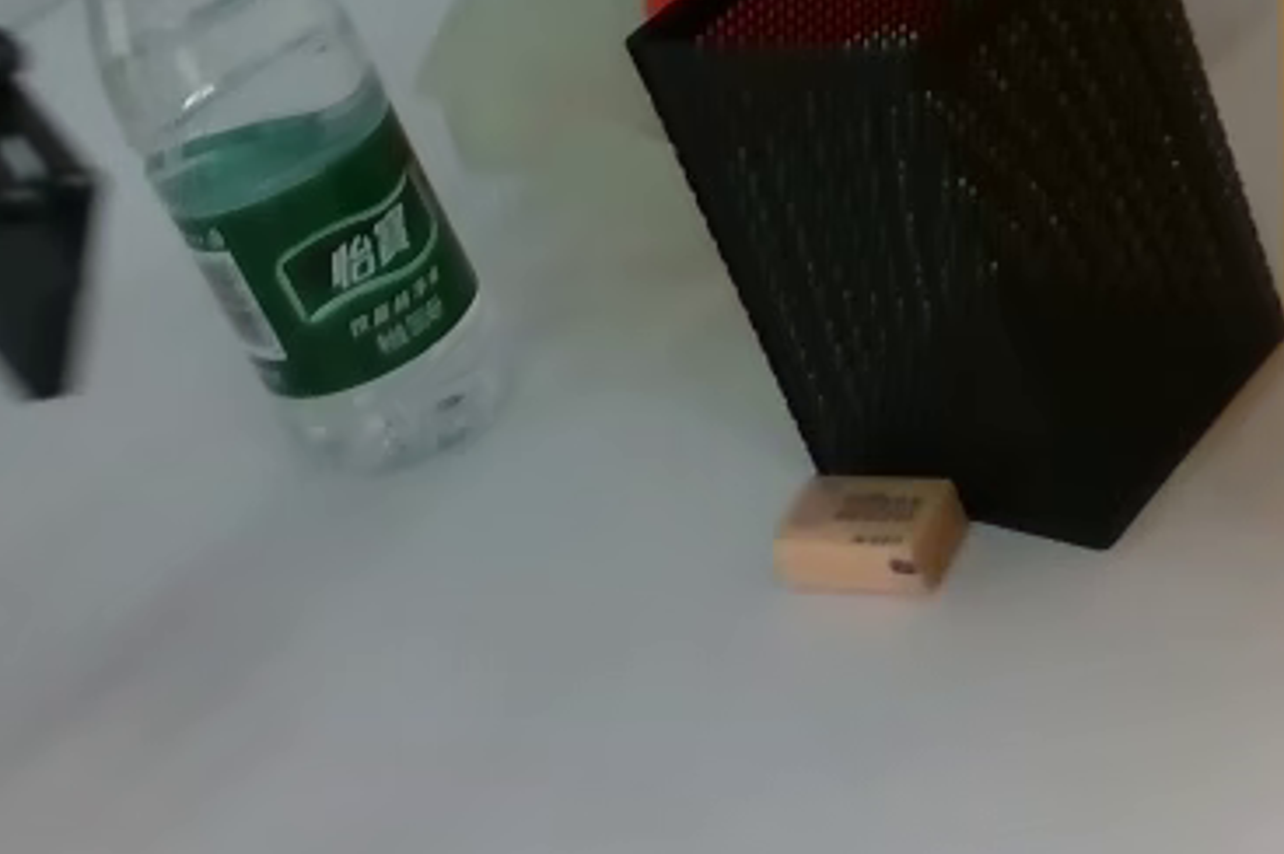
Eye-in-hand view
1. How much jaw opening does the eraser require?
2.3 cm
2. What does the eraser measure lengthwise?
A) 1.0 cm
B) 1.8 cm
C) 3.5 cm
D) 0.5 cm
C
3. How much distance separates the camera from the bottle?
A) 105.1 cm
B) 48.5 cm
C) 10.3 cm
D) 22.4 cm
B
